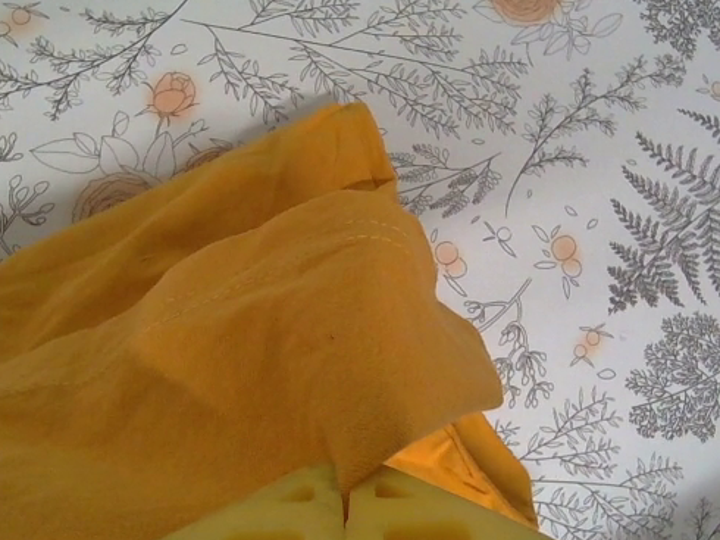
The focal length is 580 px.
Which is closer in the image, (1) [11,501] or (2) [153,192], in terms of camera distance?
(1) [11,501]

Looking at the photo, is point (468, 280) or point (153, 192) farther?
point (468, 280)

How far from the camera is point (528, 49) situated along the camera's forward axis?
10.84 inches

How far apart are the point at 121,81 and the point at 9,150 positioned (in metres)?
0.051

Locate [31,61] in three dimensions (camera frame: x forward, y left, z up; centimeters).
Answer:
(22.3, 13.2, 8.4)

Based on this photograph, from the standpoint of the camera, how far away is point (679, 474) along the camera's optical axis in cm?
26.6

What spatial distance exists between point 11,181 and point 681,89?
31.1 cm

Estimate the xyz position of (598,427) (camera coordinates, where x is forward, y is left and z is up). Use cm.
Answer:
(26.0, -10.7, -7.0)

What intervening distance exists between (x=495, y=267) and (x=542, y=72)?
9.8 centimetres

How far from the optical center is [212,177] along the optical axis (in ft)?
0.698

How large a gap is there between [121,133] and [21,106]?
0.039 meters

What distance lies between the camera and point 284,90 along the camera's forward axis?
0.246 meters

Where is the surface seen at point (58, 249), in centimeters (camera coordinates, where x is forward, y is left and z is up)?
(20.7, 11.2, 0.8)

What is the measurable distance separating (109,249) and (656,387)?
24.5cm

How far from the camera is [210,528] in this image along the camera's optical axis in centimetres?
7.0

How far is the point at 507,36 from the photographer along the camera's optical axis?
0.898 feet

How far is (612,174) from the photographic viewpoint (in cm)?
27.8

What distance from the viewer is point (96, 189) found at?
0.733 feet

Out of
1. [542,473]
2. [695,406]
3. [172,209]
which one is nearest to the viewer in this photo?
[172,209]

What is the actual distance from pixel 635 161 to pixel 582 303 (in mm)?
77

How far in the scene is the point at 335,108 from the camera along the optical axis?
0.238m

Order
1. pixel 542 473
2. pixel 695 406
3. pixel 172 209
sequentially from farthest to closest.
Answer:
pixel 695 406, pixel 542 473, pixel 172 209
